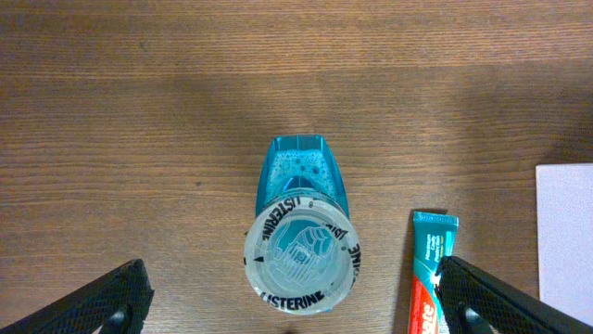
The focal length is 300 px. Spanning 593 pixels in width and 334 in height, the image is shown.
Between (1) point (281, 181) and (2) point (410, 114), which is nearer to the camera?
(1) point (281, 181)

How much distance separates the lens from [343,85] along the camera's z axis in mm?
254

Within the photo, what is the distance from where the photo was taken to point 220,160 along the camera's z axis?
0.255 meters

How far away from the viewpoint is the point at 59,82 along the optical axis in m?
0.259

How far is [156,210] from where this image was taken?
255 millimetres

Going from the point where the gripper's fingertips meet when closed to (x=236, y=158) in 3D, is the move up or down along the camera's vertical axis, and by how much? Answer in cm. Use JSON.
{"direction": "up", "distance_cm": 4.2}

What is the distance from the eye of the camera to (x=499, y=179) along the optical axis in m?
0.249

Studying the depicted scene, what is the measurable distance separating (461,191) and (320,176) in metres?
0.185

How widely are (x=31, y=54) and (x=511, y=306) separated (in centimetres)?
36.4

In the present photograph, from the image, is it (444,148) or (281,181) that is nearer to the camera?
(281,181)

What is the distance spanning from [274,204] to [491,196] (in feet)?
0.775

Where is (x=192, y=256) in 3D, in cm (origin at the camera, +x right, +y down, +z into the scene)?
(-8.9, 7.5, 25.3)

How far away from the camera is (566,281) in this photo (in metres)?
0.246

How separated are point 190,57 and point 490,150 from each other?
0.873ft

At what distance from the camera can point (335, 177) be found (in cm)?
12.4

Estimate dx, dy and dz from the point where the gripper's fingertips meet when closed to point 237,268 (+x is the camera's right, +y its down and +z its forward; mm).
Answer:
(-49, 51, 157)

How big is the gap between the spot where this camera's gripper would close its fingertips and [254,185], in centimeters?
16.4

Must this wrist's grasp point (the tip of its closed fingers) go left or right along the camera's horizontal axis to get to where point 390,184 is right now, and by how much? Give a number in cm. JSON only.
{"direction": "right", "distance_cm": 7.9}

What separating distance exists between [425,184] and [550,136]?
0.368ft

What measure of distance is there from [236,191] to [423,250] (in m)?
0.160

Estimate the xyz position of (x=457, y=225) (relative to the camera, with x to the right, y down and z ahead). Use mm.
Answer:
(128, 47, 240)

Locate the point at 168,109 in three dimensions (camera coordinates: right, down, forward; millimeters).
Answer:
(-111, -49, 257)

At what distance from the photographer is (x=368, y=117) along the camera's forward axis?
0.253m

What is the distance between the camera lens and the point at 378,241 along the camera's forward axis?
25.1cm

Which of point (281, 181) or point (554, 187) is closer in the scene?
point (281, 181)
